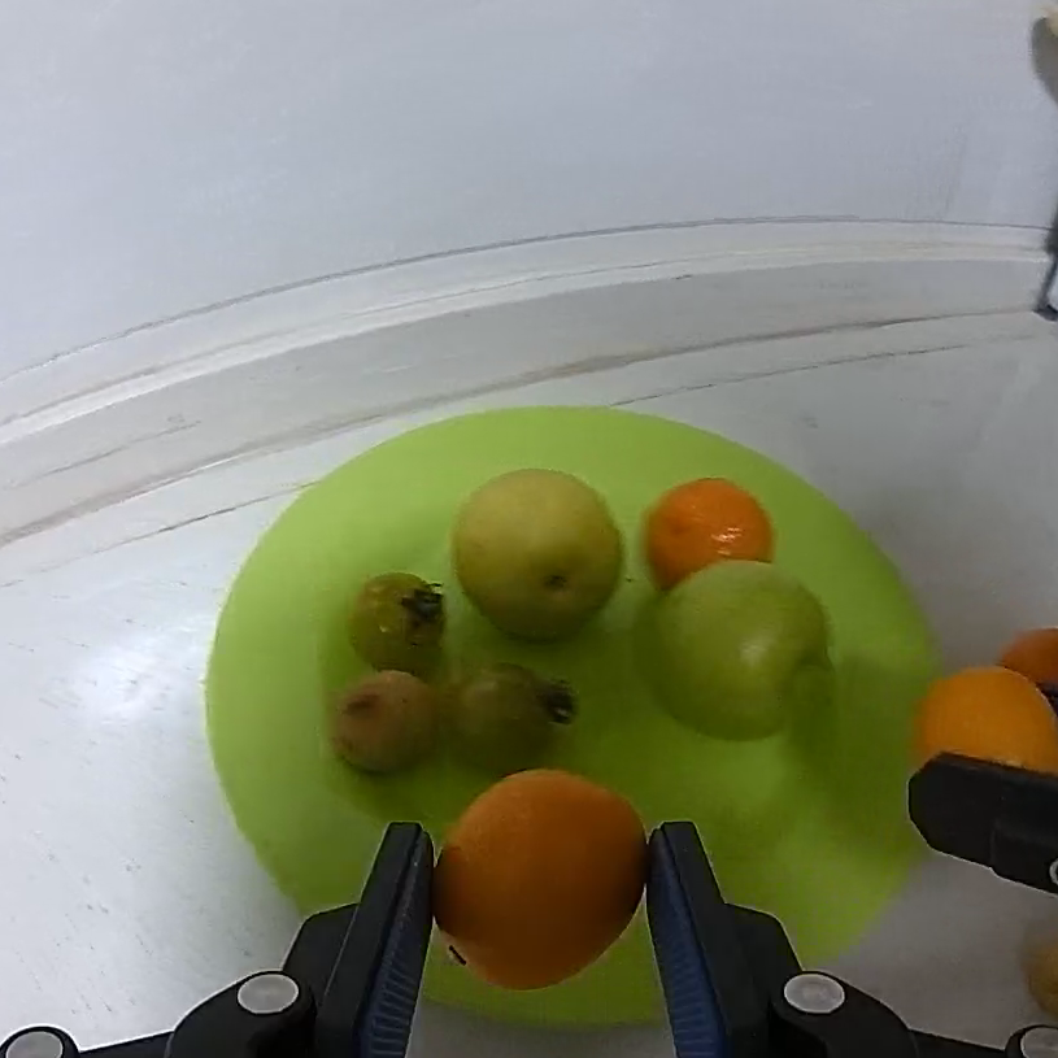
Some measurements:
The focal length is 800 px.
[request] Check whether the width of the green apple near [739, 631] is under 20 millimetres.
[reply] No
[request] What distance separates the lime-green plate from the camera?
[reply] 207 millimetres
